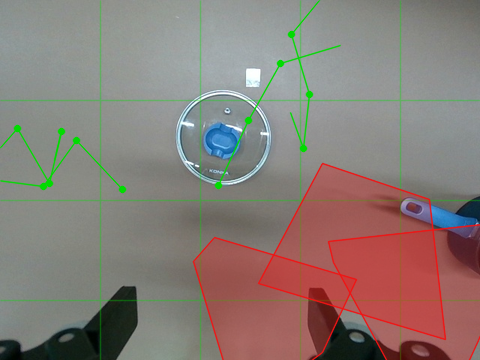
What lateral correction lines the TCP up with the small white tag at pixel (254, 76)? 1.2 inches to the right
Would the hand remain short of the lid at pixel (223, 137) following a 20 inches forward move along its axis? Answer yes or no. No
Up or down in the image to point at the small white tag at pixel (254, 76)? Up
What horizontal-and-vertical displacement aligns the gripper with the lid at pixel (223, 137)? 0.9 inches to the left / 4.4 inches up
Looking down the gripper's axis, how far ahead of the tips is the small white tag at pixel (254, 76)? About 14.2 inches
